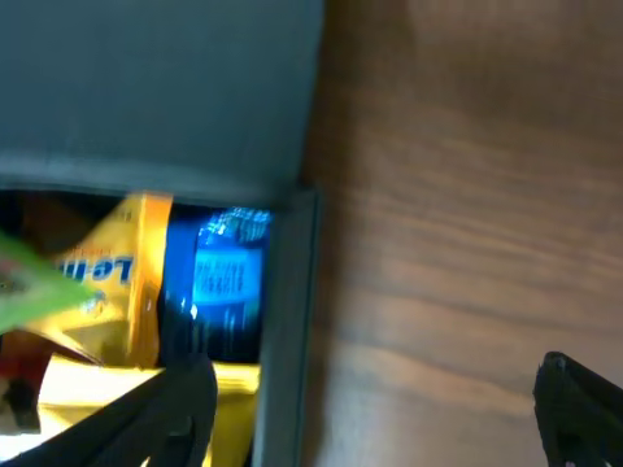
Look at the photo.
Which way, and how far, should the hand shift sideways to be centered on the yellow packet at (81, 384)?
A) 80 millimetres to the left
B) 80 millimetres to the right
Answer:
A) 80 millimetres to the left
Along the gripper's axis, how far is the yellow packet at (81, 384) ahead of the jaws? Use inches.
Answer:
0.6 inches.
